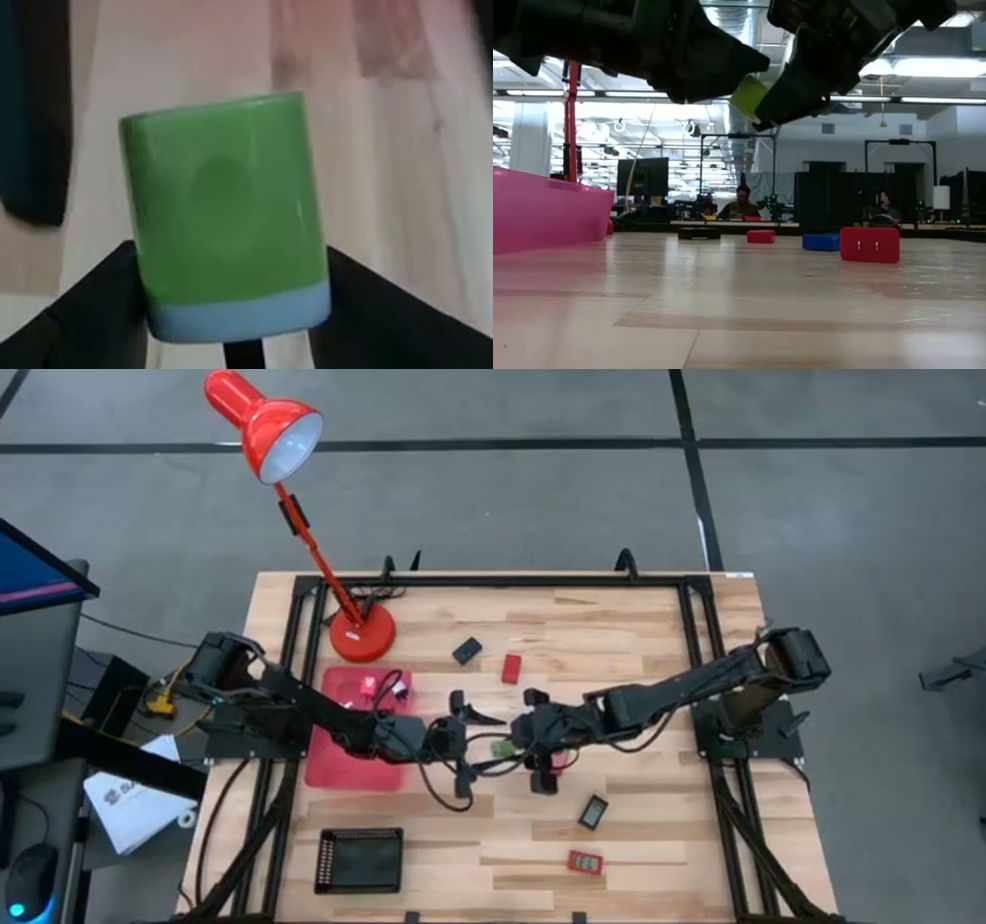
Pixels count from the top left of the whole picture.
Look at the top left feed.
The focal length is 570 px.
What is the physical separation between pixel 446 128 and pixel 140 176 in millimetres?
228

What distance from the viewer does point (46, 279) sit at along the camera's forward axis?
221 mm

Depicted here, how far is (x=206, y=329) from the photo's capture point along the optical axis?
75 millimetres

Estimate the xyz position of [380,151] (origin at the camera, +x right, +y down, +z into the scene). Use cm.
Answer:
(5.9, -1.5, 26.5)

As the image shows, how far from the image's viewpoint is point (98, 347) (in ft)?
0.209

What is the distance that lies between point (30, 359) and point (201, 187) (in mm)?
29

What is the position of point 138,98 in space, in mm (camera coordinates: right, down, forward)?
(-52, -41, 263)

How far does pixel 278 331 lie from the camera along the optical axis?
0.076 metres

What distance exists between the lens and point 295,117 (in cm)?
7.5

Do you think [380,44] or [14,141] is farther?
[380,44]

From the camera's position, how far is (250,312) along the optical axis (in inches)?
2.96

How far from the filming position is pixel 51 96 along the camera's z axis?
6.8 cm

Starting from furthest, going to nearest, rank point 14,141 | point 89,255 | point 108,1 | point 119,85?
point 108,1, point 119,85, point 89,255, point 14,141

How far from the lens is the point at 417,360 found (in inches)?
2.64

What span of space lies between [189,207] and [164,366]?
0.510 ft

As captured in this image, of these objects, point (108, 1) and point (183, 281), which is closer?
point (183, 281)

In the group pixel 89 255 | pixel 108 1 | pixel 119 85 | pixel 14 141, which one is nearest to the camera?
pixel 14 141

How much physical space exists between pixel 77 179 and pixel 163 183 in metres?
0.180

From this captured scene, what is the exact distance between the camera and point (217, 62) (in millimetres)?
277

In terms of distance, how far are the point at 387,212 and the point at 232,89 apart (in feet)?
0.297

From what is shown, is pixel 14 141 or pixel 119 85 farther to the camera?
pixel 119 85

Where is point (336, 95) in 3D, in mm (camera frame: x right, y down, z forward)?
(42, -43, 276)
